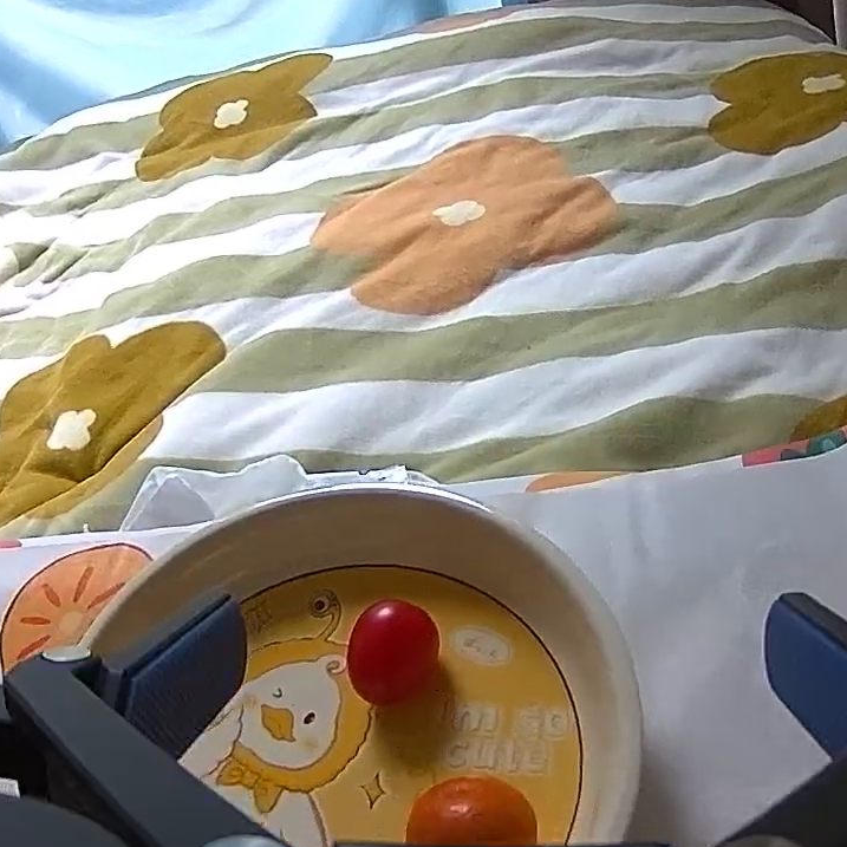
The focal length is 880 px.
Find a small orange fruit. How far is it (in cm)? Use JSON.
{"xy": [464, 813], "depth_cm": 22.3}
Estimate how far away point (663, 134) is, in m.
0.90
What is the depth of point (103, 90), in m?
1.50
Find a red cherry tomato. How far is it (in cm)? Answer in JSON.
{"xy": [392, 637], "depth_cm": 27.9}
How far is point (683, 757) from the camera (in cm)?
26.1
